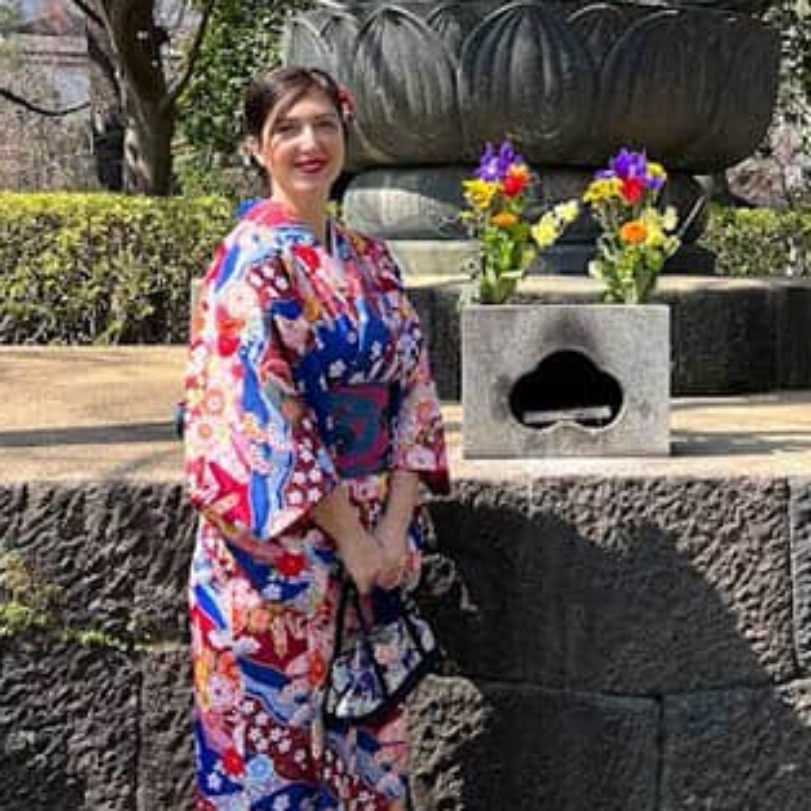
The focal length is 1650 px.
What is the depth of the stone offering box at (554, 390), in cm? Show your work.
Edge pixels: (460, 375), (672, 375)
Actual size ≈ 39.9 cm
Size in pixels = 672 − 460 = 212 px
Depth = focal length × actual size ÷ size in pixels = 1650 × 39.9 ÷ 212 = 310.5 cm
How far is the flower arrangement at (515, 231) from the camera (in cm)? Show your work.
Edge pixels: (579, 197), (494, 303)
Actual size ≈ 26.6 cm
Size in pixels = √((579 − 494)² + (303 − 197)²) = 136 px
Depth = focal length × actual size ÷ size in pixels = 1650 × 26.6 ÷ 136 = 322.7 cm
